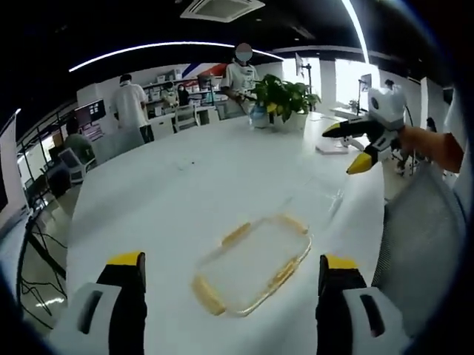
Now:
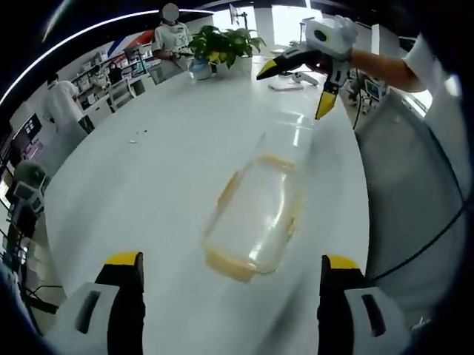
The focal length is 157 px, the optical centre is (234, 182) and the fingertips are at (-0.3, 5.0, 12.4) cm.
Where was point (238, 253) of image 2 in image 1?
[220, 289]
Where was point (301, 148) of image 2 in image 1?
[322, 215]
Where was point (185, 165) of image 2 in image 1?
[213, 203]
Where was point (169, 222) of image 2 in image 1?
[179, 244]
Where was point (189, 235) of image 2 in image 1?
[189, 260]
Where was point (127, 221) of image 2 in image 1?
[146, 228]
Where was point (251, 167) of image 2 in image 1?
[265, 223]
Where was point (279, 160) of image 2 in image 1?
[295, 223]
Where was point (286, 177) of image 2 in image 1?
[296, 240]
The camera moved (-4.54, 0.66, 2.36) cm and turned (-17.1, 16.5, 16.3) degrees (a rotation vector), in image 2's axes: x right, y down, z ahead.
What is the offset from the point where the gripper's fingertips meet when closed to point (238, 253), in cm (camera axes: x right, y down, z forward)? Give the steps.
Match in image 1: (220, 289)
Lens distortion: too large to triangulate
Estimated depth ~ 19.0 cm
Right of the camera ~ 0.4 cm
Down from the camera ~ 9.1 cm
From the fingertips = (right, down, depth) - fingertips = (0.4, 9.1, 19.0) - (-0.3, 5.0, 12.4) = (0.7, 4.1, 6.6) cm
Would the fingertips close on that exact spot? no
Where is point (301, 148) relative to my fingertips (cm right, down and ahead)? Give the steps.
Match in image 1: (322, 215)
Lens distortion: too large to triangulate
Estimated depth ~ 30.1 cm
Right of the camera ~ 13.8 cm
Down from the camera ~ -7.2 cm
From the fingertips = (right, down, depth) - fingertips = (13.8, -7.2, 30.1) - (-0.3, 5.0, 12.4) = (14.1, -12.2, 17.7) cm
Would the fingertips close on that exact spot? no
